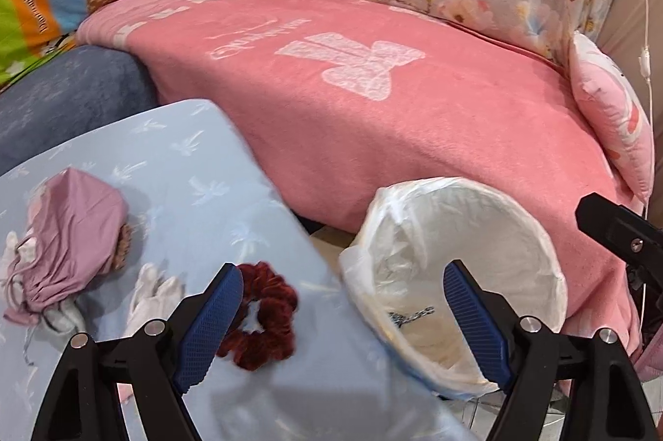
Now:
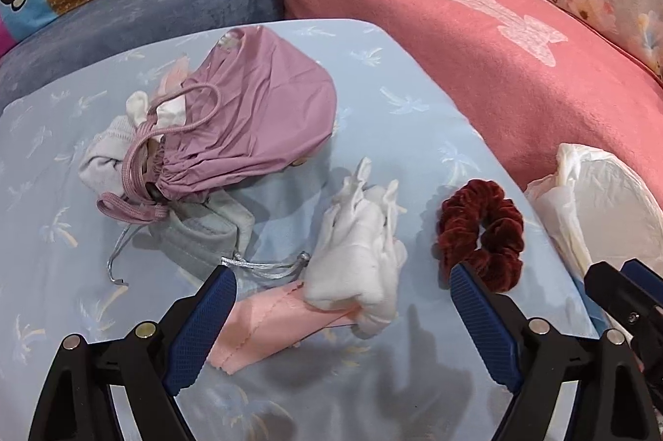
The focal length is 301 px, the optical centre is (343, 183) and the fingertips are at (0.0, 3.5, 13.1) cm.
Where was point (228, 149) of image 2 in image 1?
[56, 276]
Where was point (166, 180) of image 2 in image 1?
[30, 300]
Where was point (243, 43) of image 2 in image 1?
[48, 196]
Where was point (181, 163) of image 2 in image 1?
[33, 290]
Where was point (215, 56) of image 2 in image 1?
[42, 202]
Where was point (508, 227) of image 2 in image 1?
[265, 307]
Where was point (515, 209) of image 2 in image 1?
[285, 285]
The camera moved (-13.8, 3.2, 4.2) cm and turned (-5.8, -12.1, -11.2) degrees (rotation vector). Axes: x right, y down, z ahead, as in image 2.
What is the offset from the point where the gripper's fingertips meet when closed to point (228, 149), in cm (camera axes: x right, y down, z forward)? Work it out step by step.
Match in image 1: (56, 276)
Lens distortion: too large to triangulate
Estimated depth: about 15.4 cm
Right of the camera: about -6.2 cm
Down from the camera: about -1.9 cm
Offset = (right, down, depth) - fingertips = (-6.2, -1.9, 15.4) - (0.0, 3.5, 13.1) = (-6.2, -5.4, 2.3) cm
Is that point where the fingertips would close? no
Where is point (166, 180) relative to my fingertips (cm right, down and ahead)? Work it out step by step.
Match in image 1: (30, 300)
Lens distortion: too large to triangulate
Estimated depth: about 13.6 cm
Right of the camera: about -9.2 cm
Down from the camera: about -0.1 cm
Offset = (right, down, depth) - fingertips = (-9.2, -0.1, 13.6) - (0.0, 3.5, 13.1) = (-9.2, -3.6, 0.5) cm
Is that point where the fingertips would close? no
